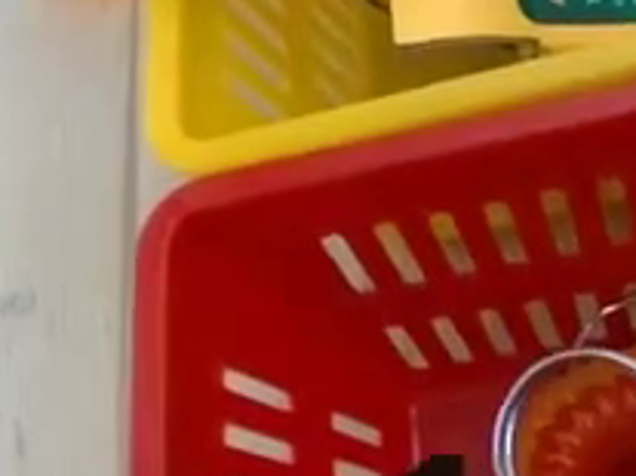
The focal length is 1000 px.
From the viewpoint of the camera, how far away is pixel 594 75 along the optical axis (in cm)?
10.8

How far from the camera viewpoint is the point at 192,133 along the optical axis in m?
0.129

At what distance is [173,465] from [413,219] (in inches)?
1.58

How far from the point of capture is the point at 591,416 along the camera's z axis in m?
0.119

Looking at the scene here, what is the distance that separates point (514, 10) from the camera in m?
0.131

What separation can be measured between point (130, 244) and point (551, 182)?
0.103 metres

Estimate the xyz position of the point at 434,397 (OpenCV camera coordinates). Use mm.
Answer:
(19, 26, 158)

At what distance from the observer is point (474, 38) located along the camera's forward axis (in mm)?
130

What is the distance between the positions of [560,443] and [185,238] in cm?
5.1

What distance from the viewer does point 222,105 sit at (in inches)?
5.33

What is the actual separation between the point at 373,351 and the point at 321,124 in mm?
43

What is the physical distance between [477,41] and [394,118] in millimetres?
22

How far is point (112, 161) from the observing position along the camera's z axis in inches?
8.19

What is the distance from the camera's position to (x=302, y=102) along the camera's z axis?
15.1 cm

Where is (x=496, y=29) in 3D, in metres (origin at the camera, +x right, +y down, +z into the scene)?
(0.023, -0.027, 0.129)

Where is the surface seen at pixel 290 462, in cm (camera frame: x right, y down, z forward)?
(-0.3, 2.9, 13.0)

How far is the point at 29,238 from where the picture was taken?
0.682ft
